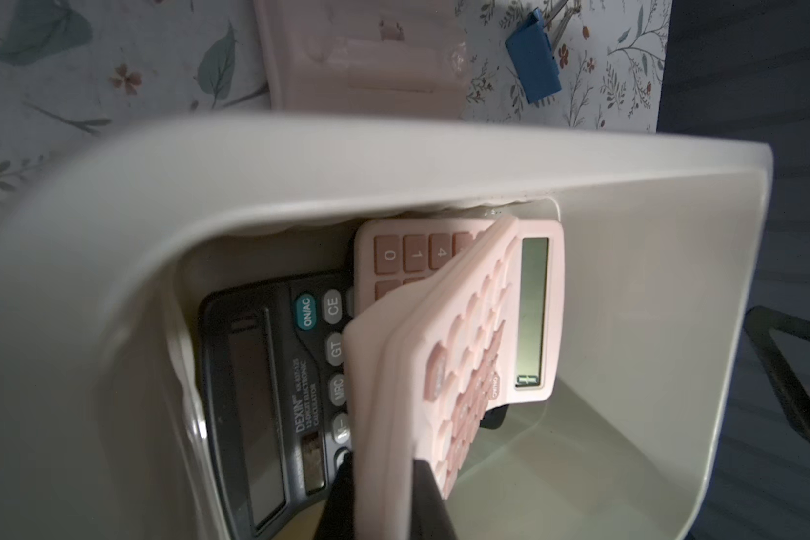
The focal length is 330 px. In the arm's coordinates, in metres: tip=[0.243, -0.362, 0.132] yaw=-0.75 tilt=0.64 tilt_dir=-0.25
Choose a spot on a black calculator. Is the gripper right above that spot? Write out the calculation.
Black calculator: pixel (273, 383)
Going straight down, the gripper lands at: (289, 378)
Offset right in the picture ≈ -0.008 m
Offset up in the picture ≈ 0.000 m
Picture right, in the arm's axes = (cos(yaw), sin(yaw)) = (cos(-0.75), sin(-0.75)) = (0.732, -0.682)
Picture up, in the arm's axes = (-sin(yaw), cos(yaw)) = (0.682, 0.732)
Move = offset right · picture right + offset up · picture up = -0.008 · (0.732, -0.682) + 0.000 · (0.682, 0.732) = (-0.006, 0.005) m
Target = tip + move = (0.243, -0.362) + (-0.006, 0.005) = (0.237, -0.357) m
Distance to move = √((-0.006)² + 0.005²) = 0.008 m
Lined up (within 0.02 m)? 0.008 < 0.02, so yes
